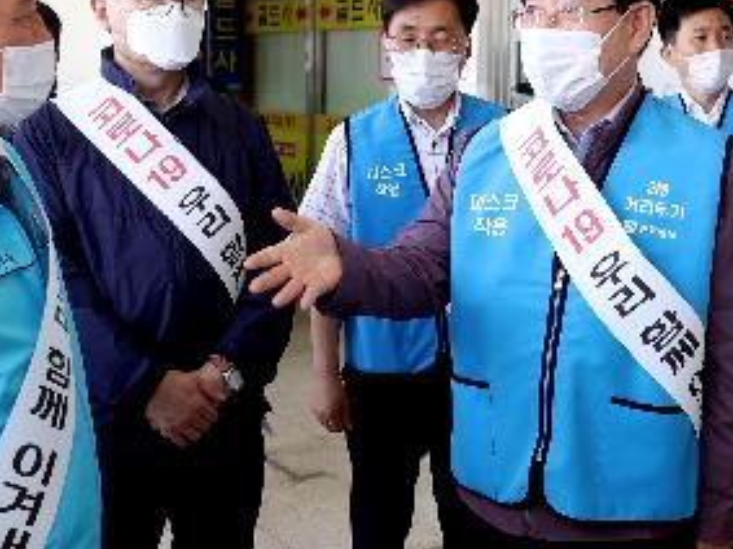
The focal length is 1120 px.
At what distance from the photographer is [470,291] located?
1.62 meters

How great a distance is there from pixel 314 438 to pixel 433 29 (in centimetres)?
234

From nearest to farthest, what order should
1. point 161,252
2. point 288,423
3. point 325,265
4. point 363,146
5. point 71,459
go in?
point 71,459, point 325,265, point 161,252, point 363,146, point 288,423

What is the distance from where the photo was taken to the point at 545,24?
1.61 meters

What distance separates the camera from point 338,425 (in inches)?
99.3

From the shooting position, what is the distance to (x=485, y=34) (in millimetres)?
6026

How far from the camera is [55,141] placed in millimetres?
1926

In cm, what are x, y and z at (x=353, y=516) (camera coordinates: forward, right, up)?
(244, -3, -52)

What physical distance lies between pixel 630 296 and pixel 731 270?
164mm

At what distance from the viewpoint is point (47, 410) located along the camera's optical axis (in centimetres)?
126

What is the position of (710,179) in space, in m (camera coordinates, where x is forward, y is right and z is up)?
(1.51, 0.47, 0.13)

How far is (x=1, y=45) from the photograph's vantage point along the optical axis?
1266mm

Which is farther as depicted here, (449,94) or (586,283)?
(449,94)

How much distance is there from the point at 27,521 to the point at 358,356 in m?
1.20

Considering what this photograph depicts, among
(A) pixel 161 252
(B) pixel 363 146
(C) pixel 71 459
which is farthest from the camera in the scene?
(B) pixel 363 146

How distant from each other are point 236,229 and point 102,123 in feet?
0.98

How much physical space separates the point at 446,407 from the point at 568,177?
2.90ft

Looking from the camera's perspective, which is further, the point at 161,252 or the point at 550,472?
the point at 161,252

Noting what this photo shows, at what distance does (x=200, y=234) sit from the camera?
6.40 feet

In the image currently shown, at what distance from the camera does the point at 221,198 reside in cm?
198

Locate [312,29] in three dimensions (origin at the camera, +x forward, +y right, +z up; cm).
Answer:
(782, -38, 173)

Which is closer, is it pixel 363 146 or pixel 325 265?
pixel 325 265

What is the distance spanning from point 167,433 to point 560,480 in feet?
2.33
